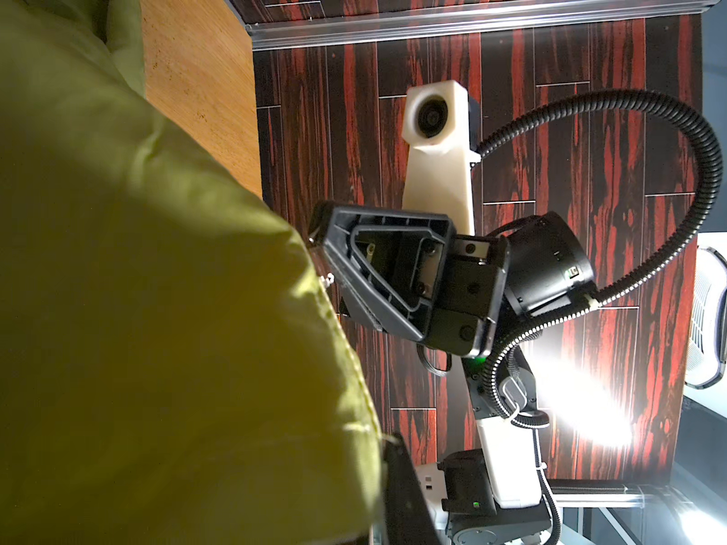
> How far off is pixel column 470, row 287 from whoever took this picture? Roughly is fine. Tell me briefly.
That's 158 mm.
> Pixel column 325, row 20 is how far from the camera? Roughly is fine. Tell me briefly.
649 mm.
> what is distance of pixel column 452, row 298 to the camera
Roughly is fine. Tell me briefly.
Around 159 mm.
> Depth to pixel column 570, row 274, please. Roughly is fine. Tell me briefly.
190 mm from the camera.
